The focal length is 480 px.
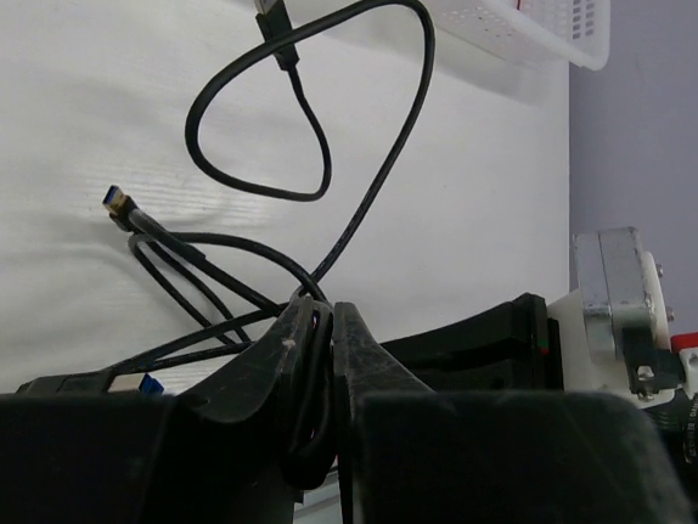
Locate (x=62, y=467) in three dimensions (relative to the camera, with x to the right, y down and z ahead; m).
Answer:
(-0.019, 0.014, 0.031)

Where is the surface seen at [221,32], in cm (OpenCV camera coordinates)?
(-9.5, -17.2, 35.1)

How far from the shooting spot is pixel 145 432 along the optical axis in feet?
0.11

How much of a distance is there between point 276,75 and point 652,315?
32.0cm

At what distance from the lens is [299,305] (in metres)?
0.14

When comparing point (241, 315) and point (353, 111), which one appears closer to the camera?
point (241, 315)

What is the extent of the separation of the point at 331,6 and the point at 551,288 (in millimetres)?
472

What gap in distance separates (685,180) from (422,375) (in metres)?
0.60

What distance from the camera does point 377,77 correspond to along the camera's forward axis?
45.3cm

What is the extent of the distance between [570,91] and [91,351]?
76.1 centimetres

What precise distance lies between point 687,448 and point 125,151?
1.123 ft

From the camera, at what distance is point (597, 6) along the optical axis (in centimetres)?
54.5

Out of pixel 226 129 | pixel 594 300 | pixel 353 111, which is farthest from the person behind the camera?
pixel 353 111

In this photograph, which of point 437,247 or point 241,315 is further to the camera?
point 437,247

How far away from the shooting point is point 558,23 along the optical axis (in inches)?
22.49

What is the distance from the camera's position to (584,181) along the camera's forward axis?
0.74 m

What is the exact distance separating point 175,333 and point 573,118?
692 millimetres

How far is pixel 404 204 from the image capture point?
0.48 metres

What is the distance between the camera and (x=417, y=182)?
490 mm

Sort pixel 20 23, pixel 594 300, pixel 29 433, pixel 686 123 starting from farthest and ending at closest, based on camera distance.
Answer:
pixel 686 123 → pixel 20 23 → pixel 594 300 → pixel 29 433

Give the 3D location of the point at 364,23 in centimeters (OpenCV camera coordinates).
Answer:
(1.4, -22.3, 44.3)

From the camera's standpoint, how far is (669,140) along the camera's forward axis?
65.4 centimetres
